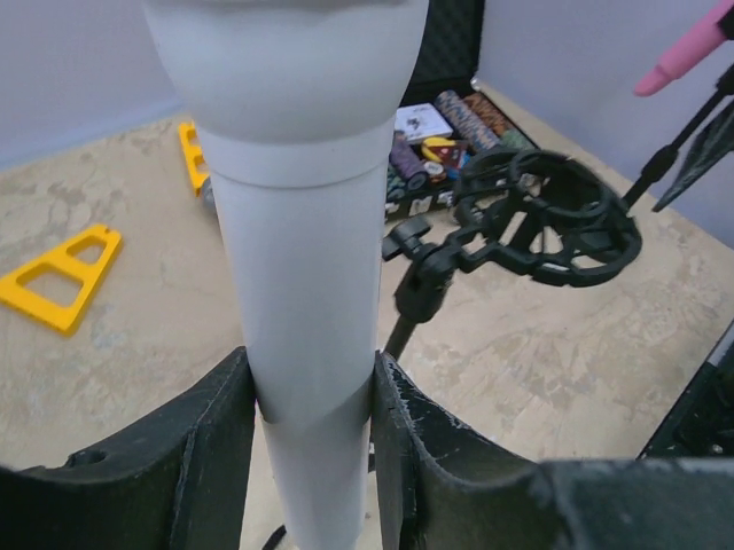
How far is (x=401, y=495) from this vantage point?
0.250 feet

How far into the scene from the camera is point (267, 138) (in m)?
0.075

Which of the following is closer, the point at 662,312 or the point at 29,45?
the point at 29,45

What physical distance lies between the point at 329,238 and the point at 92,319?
0.471 m

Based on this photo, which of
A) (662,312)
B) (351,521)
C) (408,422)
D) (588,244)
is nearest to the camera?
(408,422)

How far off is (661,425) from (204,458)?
0.578m

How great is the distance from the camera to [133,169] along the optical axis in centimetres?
61.0

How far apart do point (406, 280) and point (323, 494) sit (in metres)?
0.108

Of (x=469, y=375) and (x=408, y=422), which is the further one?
(x=469, y=375)

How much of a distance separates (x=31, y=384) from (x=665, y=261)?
0.773 meters

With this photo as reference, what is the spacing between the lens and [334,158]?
0.080 meters

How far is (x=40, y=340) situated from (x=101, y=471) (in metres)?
0.478

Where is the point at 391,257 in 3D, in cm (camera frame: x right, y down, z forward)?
(1.1, -0.8, 23.2)

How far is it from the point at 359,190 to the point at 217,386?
0.180 feet

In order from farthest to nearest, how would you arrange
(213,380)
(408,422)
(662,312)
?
(662,312) → (213,380) → (408,422)

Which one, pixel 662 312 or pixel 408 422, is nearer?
pixel 408 422

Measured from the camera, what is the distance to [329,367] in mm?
112

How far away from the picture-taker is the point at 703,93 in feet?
2.324

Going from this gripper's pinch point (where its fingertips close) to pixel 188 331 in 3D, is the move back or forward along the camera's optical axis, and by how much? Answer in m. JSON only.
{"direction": "forward", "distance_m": 0.341}

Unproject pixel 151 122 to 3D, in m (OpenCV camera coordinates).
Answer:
(-0.300, -0.213, 0.670)

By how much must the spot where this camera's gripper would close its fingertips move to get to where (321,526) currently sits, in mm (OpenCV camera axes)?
(1, 57, 12)

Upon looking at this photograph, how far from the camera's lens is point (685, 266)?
701 millimetres

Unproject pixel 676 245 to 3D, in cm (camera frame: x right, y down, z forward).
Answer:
(44.2, -4.2, 72.6)

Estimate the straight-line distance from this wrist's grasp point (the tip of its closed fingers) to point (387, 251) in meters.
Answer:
0.090

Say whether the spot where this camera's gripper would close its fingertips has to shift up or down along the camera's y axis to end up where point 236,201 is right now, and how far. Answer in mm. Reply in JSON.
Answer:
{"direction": "up", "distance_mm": 39}

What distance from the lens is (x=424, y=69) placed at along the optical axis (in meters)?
0.780

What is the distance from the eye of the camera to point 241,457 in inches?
4.53
